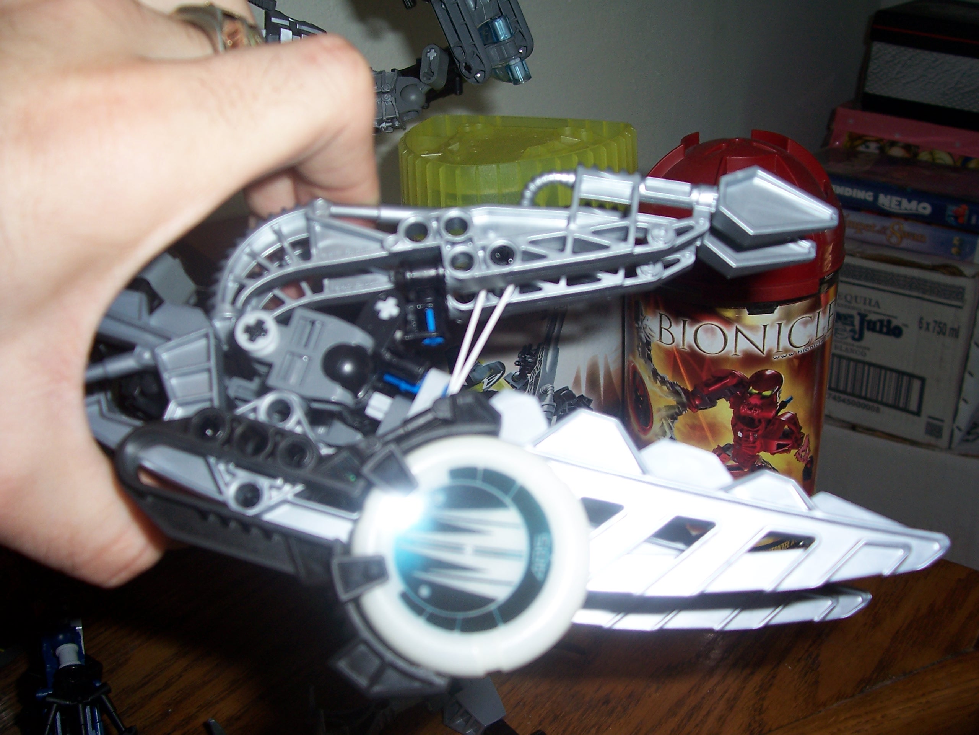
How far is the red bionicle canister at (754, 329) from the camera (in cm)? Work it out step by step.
Edge pixels: (777, 132), (734, 475)
Physical span ≈ 17.8 cm
Apparent span = √((777 − 734)² + (475 − 132)²) = 346 px
Focal length ≈ 960 px
Distance = focal length × physical span / apparent span = 960 × 17.8 / 346 = 49.4 cm
